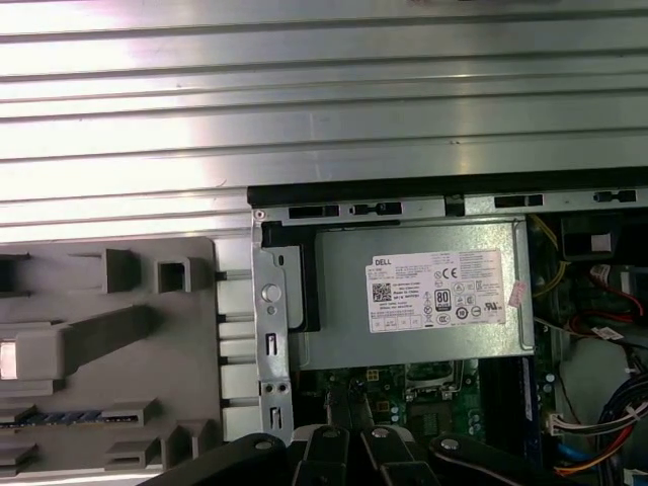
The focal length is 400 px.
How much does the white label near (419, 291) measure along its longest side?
The maximum extent of the white label near (419, 291) is roughly 76 mm.
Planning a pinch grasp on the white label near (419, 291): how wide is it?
The breadth of the white label near (419, 291) is about 41 mm.
